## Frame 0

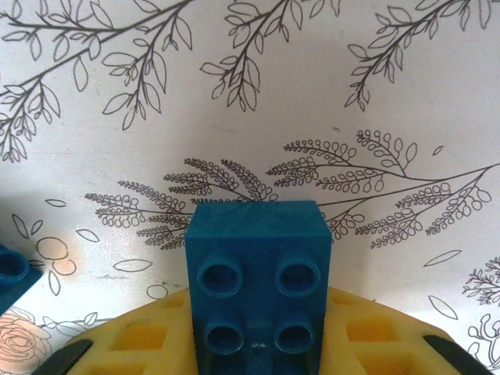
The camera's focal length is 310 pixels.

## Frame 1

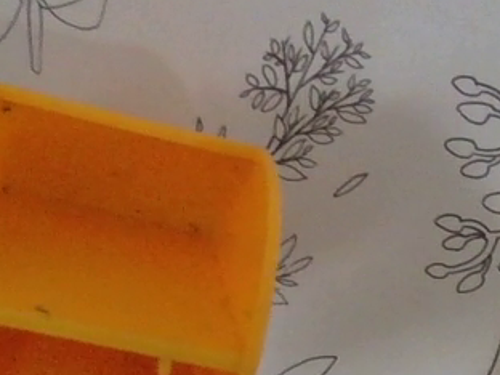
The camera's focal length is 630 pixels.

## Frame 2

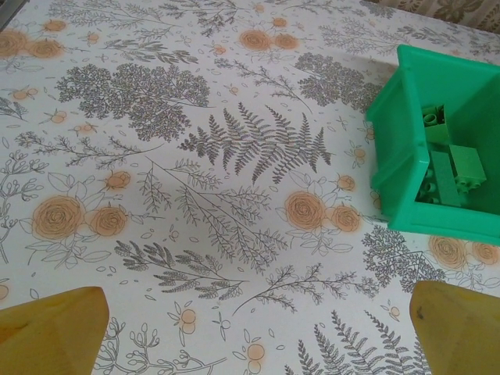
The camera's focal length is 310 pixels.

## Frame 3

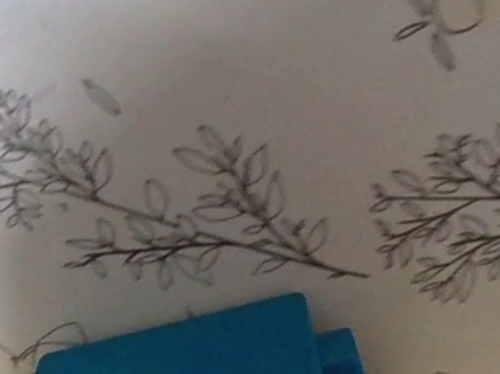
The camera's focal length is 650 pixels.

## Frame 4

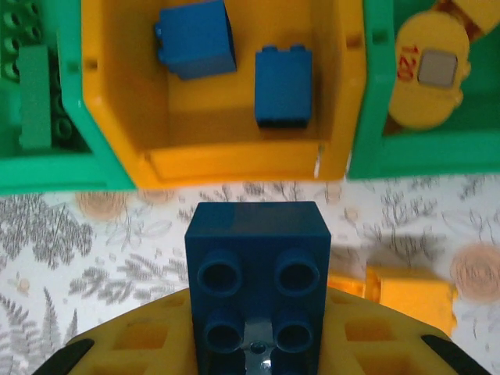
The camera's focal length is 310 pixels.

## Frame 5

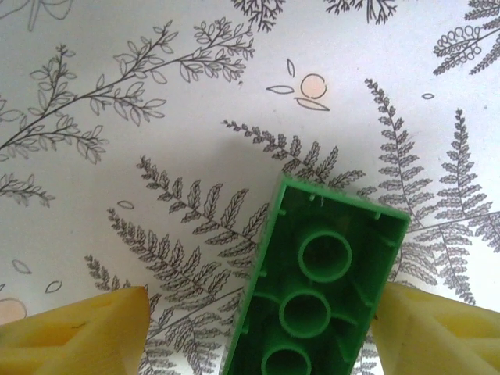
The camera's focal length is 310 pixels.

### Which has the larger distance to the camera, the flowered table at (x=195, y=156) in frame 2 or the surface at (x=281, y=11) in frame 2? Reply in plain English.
The surface at (x=281, y=11) in frame 2, it's more distant.

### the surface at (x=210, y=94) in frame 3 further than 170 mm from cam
No.

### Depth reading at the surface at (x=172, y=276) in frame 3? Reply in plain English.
Around 88 mm.

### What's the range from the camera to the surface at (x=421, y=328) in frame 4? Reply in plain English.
It's 65 mm away.

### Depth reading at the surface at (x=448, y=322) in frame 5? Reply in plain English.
70 mm or so.

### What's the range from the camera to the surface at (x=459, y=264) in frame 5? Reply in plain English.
About 96 mm from the camera.

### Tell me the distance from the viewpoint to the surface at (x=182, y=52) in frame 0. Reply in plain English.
Approximately 70 mm.

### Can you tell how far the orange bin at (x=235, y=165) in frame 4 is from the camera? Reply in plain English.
Approximately 167 mm.

